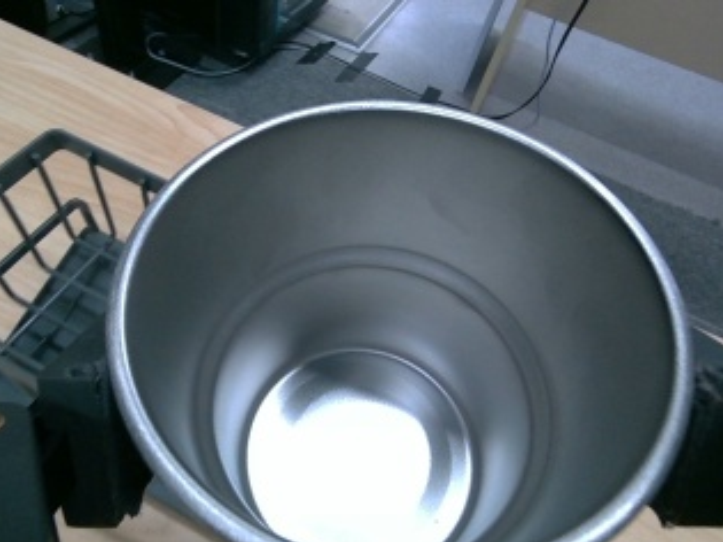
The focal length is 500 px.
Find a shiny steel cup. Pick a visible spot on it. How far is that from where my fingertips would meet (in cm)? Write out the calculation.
Where the fingertips would meet: at (371, 304), depth ≈ 11.2 cm
Shiny steel cup: at (398, 327), depth ≈ 11.1 cm
Ahead = object depth − fingertip depth = 11.1 − 11.2 = -0.1 cm
Right of the fingertips ≈ 0.6 cm
Down from the fingertips ≈ 0.5 cm
Total distance = √(ahead² + right² + down²) = √((-0.1)² + 0.6² + 0.5²) = 0.8 cm
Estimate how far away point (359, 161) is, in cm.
8.5
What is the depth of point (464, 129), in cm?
7.7
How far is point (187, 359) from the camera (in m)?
0.082
